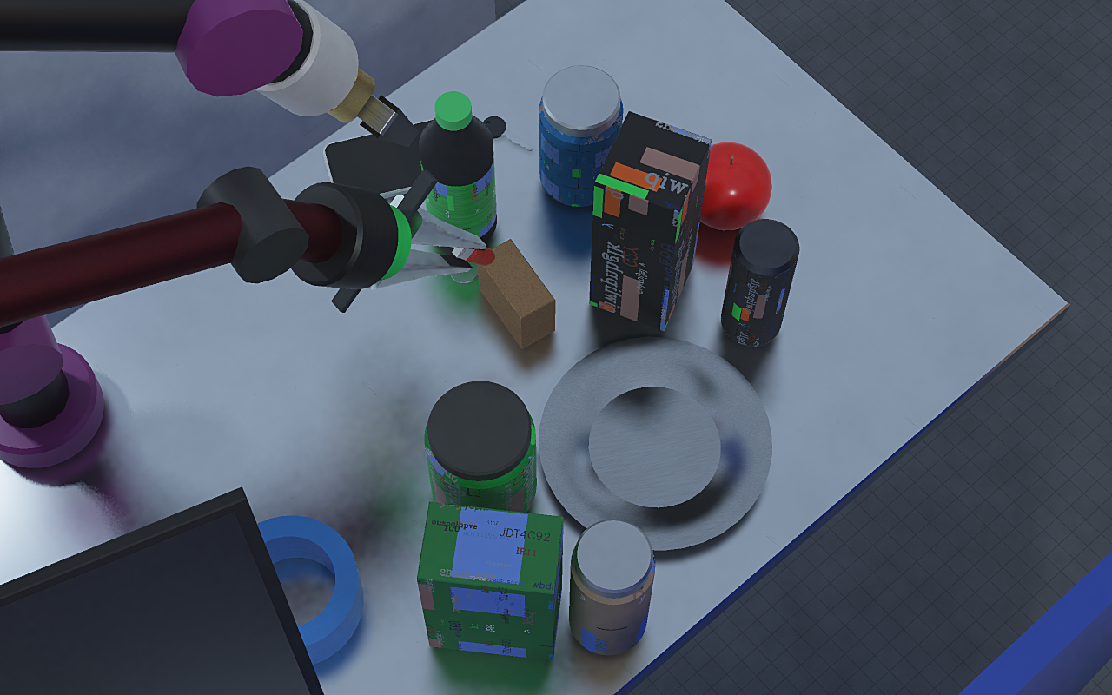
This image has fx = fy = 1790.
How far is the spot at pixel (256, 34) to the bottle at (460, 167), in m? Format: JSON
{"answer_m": 0.36}

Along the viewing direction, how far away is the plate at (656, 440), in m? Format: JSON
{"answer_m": 1.51}

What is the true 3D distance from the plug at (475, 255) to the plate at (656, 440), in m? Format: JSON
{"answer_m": 0.23}

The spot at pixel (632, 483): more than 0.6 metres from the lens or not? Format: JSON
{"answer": true}

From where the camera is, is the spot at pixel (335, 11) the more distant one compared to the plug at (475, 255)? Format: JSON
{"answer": true}

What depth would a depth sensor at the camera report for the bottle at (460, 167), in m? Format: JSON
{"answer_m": 1.48}

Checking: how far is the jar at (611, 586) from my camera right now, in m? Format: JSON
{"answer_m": 1.30}

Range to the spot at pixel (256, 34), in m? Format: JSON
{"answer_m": 1.14}

